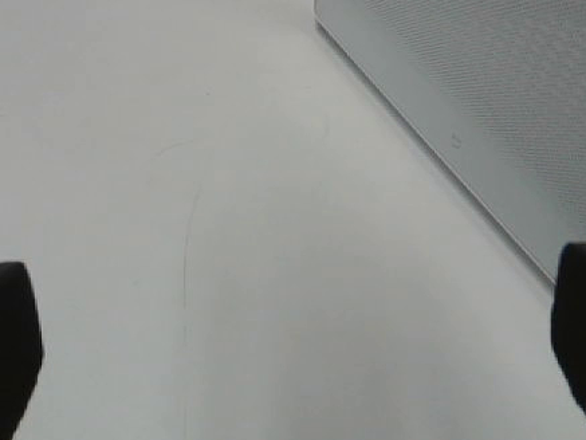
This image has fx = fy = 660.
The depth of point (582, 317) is 114 mm.
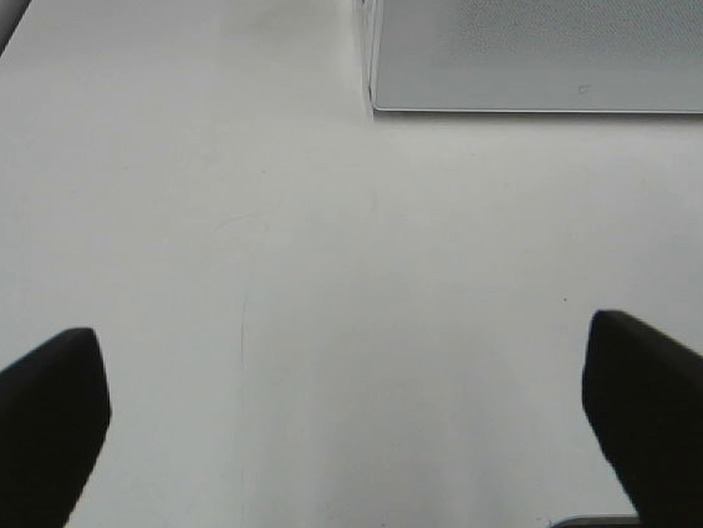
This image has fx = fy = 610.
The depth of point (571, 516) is 346 mm.
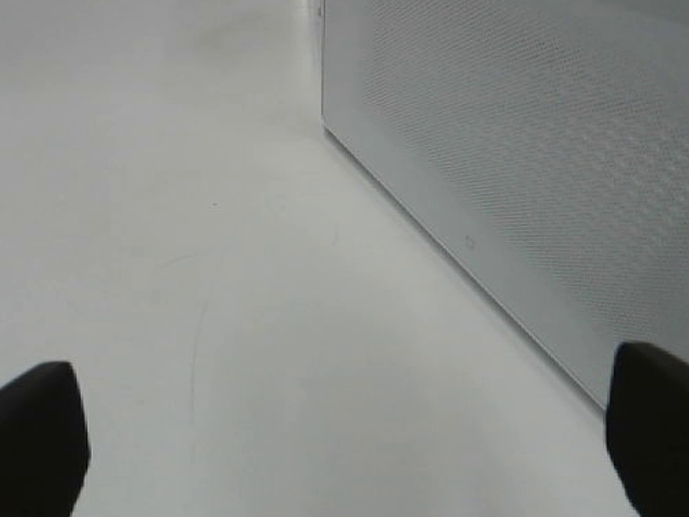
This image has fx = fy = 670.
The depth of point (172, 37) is 628 mm.
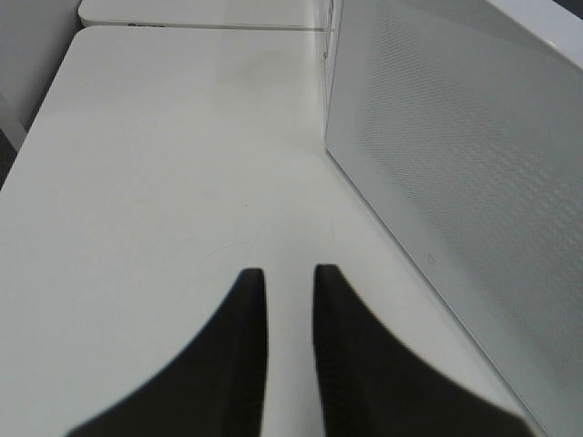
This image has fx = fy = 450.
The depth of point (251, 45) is 630 mm.
